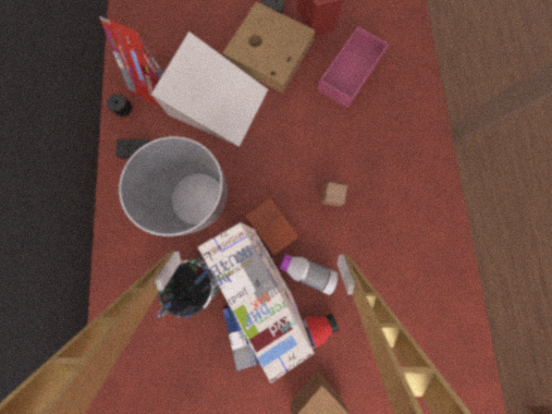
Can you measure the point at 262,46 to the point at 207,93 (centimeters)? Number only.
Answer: 17
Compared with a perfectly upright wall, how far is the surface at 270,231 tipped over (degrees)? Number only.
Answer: 90
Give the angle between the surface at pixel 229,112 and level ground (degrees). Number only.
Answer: 22
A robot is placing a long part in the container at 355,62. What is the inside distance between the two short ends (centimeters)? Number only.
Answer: 16
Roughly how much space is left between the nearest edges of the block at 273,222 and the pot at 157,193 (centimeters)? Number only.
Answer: 4
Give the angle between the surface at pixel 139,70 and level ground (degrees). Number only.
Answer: 65
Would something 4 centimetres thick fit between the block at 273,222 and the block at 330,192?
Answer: Yes
